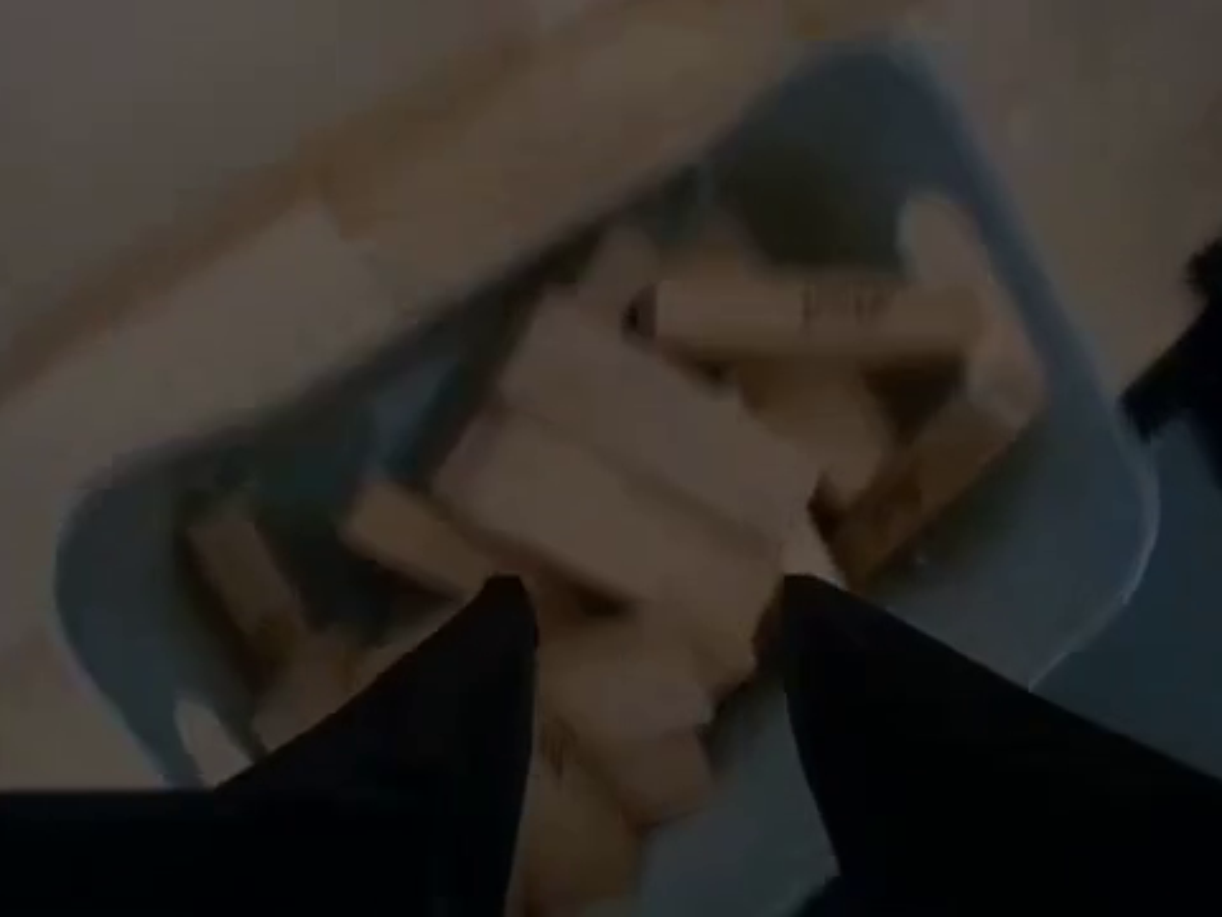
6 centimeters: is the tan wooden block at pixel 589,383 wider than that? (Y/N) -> N.
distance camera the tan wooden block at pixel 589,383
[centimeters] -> 17.3 centimeters from the camera.
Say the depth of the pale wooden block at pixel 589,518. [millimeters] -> Its depth is about 175 millimeters.
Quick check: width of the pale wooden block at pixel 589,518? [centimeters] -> Looks like 2.5 centimeters.
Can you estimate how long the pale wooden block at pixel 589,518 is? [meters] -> I'd say 0.080 meters.
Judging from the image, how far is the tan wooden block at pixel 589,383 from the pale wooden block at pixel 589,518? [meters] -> Best guess: 0.028 meters.
